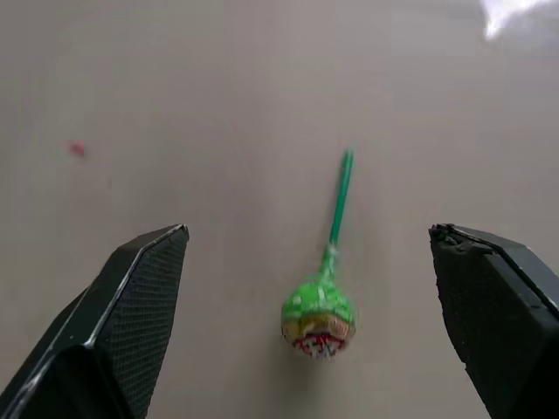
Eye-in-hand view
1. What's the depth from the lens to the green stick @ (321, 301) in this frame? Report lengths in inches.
about 5 inches
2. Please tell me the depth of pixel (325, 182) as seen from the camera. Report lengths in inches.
about 6 inches
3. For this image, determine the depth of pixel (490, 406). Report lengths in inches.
about 3 inches
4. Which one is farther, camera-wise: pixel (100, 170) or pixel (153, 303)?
pixel (100, 170)
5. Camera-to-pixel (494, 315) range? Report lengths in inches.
about 3 inches
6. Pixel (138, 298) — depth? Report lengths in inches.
about 3 inches
